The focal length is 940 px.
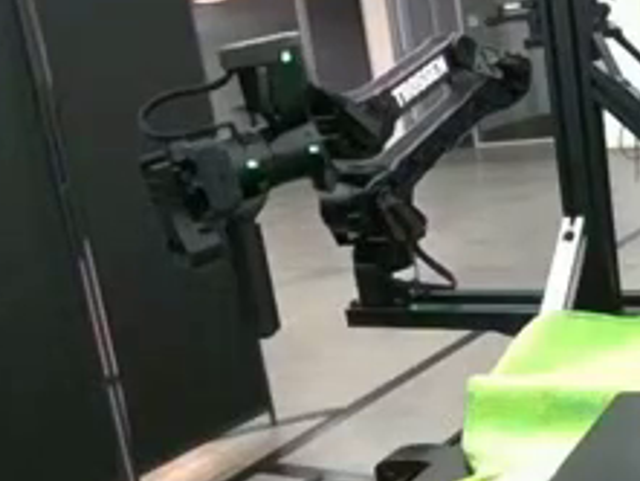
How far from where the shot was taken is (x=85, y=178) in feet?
7.846

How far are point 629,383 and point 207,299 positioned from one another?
2077 mm

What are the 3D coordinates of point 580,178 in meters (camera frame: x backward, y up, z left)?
(-0.761, 0.053, -0.216)

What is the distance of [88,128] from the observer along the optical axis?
7.874 feet

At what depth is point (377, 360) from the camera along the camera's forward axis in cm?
337.5

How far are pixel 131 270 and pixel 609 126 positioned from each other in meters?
1.812

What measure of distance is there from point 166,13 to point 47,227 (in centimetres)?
63.3

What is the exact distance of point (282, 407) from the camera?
3.097m

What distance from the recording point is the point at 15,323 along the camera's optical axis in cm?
227.6

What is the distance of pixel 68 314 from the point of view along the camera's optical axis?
93.18 inches

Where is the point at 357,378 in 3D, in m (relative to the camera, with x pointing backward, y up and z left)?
(-3.242, -0.467, -0.138)

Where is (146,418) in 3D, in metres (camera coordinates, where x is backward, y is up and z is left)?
(-2.464, -0.439, 0.406)

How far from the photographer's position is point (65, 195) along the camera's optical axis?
2359 mm

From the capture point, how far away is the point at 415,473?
1.934 ft

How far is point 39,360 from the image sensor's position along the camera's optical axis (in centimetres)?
231.7
